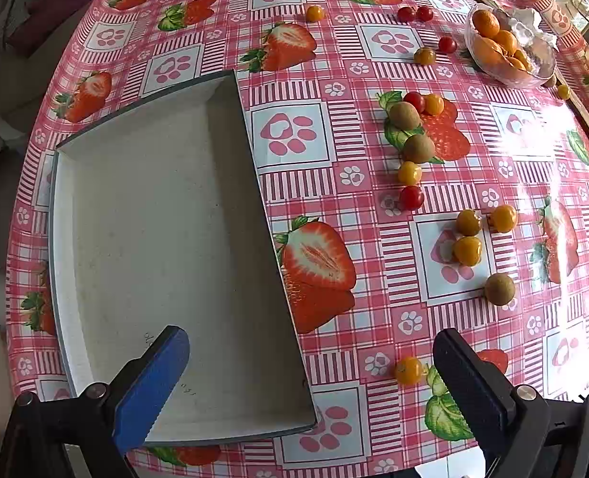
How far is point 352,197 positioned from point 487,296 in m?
0.138

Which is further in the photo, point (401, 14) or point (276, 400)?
point (401, 14)

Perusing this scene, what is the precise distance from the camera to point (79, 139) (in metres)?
0.233

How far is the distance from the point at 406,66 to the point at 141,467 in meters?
0.486

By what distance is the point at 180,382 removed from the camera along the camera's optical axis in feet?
0.672

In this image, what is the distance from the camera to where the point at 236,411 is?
199mm

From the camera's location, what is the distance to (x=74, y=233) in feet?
0.789

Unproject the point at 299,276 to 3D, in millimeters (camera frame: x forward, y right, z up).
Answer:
(222, 4, -29)

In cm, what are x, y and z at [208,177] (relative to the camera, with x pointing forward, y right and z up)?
(24.0, -7.3, 5.2)

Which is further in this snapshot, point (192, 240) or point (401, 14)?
point (401, 14)

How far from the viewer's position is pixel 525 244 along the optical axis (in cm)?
21.1

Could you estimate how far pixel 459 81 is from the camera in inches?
9.87

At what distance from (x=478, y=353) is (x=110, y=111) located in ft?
1.477

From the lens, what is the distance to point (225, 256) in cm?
22.4

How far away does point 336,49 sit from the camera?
0.267 meters

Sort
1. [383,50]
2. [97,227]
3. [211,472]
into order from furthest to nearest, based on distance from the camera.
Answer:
1. [383,50]
2. [97,227]
3. [211,472]

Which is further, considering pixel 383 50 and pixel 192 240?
pixel 383 50

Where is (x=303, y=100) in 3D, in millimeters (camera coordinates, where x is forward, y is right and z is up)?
(254, 8, 130)

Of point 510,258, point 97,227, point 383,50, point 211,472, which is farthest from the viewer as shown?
point 383,50

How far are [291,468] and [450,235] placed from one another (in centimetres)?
23.3

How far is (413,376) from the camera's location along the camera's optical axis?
7.21 inches

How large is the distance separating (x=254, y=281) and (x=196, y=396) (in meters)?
0.107

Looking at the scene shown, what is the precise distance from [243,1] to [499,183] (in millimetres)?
386
